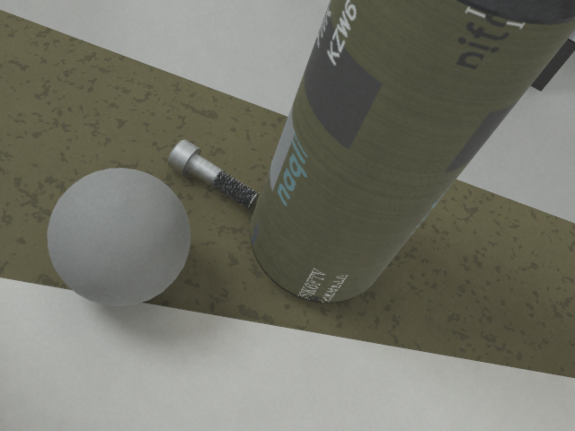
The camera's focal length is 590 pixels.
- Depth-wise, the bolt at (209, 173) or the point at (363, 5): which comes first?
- the point at (363, 5)
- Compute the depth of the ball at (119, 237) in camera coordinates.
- 16.5 cm
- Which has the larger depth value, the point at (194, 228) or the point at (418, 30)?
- the point at (194, 228)
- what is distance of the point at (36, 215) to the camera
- 20.8 cm
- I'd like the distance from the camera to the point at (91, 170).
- 22.4 cm
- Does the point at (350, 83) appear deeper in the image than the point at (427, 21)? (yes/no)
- yes
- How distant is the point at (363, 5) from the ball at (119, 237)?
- 8.9 cm
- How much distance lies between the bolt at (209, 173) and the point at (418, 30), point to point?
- 12.2 cm
